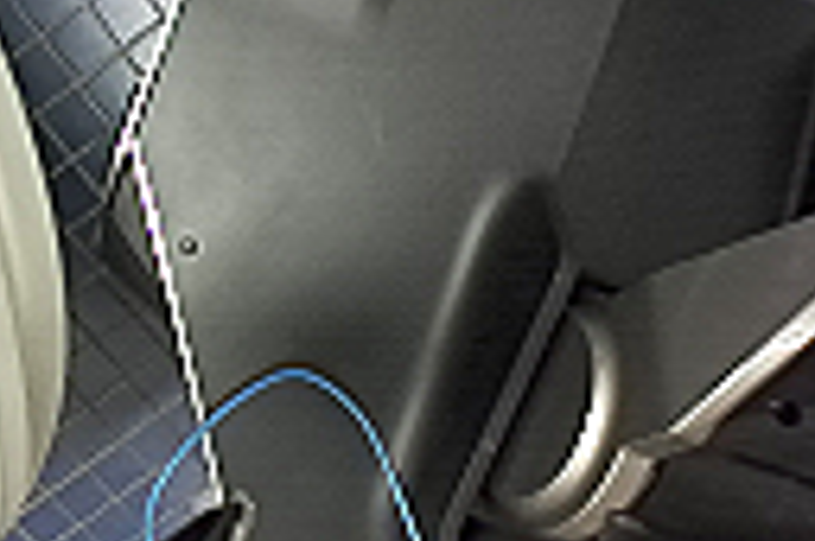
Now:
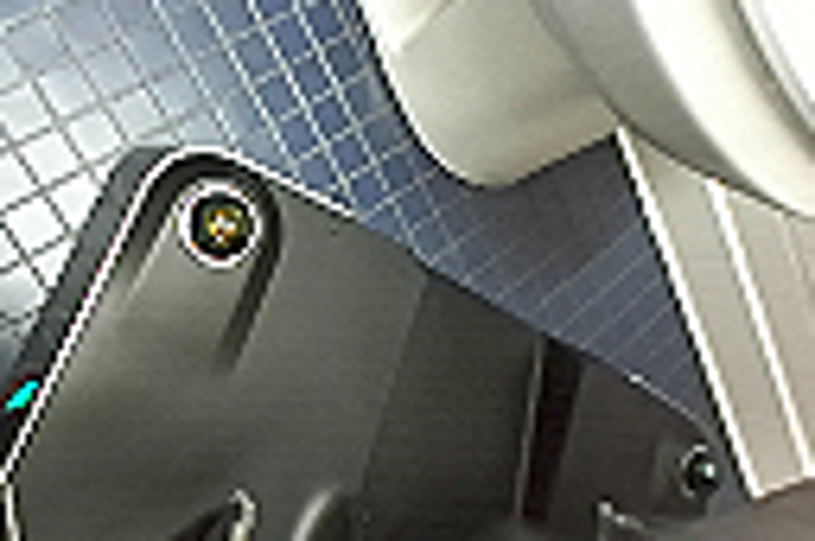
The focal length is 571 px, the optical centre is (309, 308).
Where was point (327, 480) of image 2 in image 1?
[513, 166]
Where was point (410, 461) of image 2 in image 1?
[625, 170]
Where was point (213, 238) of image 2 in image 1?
out of view
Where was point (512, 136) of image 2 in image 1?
out of view
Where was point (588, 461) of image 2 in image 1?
out of view
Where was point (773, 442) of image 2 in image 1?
out of view
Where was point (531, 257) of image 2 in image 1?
out of view
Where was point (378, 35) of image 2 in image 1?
out of view
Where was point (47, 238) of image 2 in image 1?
out of view
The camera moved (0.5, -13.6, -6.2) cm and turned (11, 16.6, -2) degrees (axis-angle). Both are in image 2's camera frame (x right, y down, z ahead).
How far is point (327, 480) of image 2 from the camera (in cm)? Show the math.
Same point in image 1: (513, 166)
Lens distortion: small
Without the rotation = (513, 166) rotated by (-11, -16.6, 2) degrees = (339, 288)
Parallax in y = 288 − 480 = -192 px
Pixels from centre = 288 − 308 = -20 px
Depth = (focal length × move down − pixels from centre × move ahead) ÷ parallax = (571 × (-13.6) − (-20) × (-6.2)) ÷ (-192) = (-7765.6 − 124) ÷ (-192) = -7889.6 ÷ (-192) = 41.1 cm
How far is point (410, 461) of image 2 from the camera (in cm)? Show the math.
Same point in image 1: (625, 170)
Lens distortion: small
Without the rotation = (625, 170) rotated by (-11, -16.6, 2) degrees = (431, 298)
Parallax in y = 298 − 461 = -163 px
Pixels from centre = 298 − 308 = -10 px
Depth = (focal length × move down − pixels from centre × move ahead) ÷ parallax = (571 × (-13.6) − (-10) × (-6.2)) ÷ (-163) = (-7765.6 − 62) ÷ (-163) = -7827.6 ÷ (-163) = 48.0 cm
